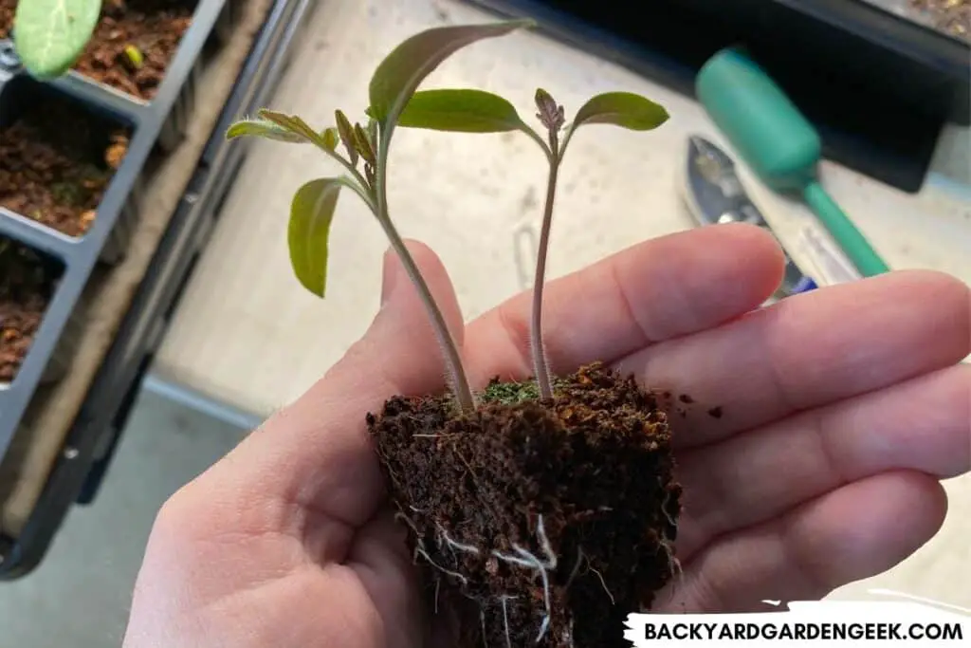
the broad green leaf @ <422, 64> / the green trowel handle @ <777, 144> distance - 0.186 meters
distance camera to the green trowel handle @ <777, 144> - 0.439 meters
